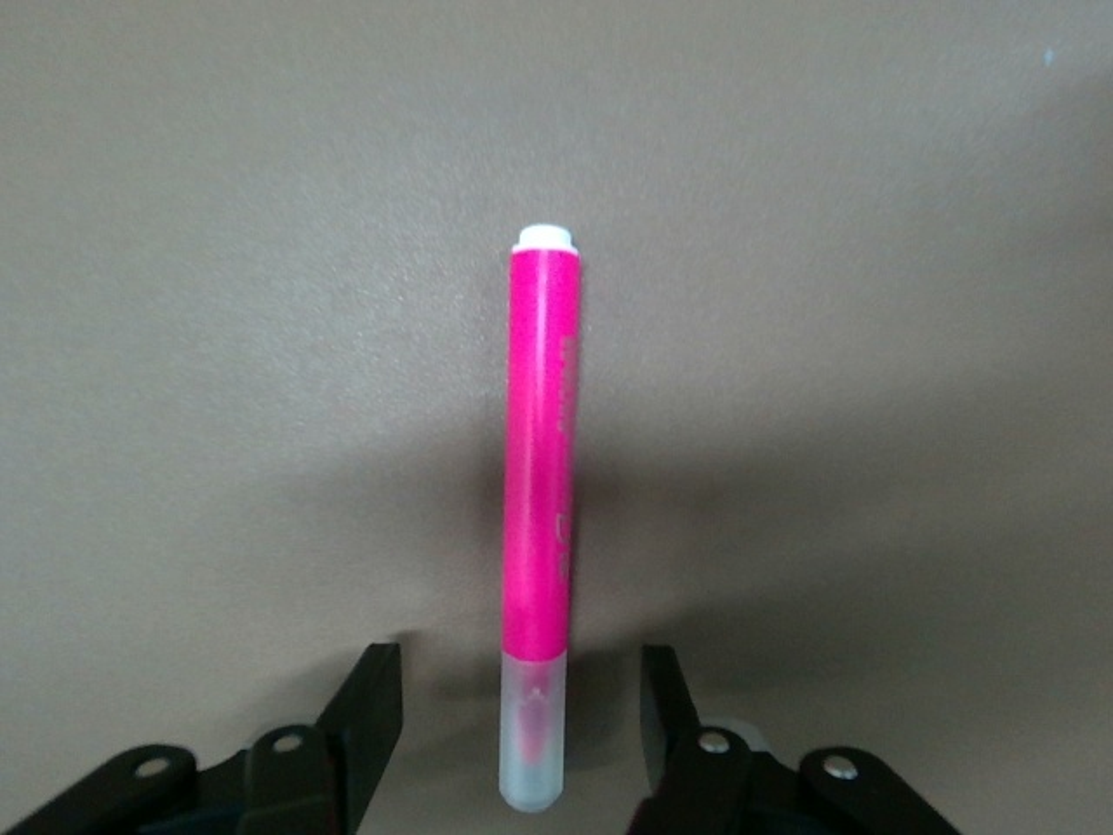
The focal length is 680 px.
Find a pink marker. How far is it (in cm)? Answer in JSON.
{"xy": [543, 260], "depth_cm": 13.9}
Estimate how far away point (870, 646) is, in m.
0.16
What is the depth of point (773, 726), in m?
0.16
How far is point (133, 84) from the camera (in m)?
0.15
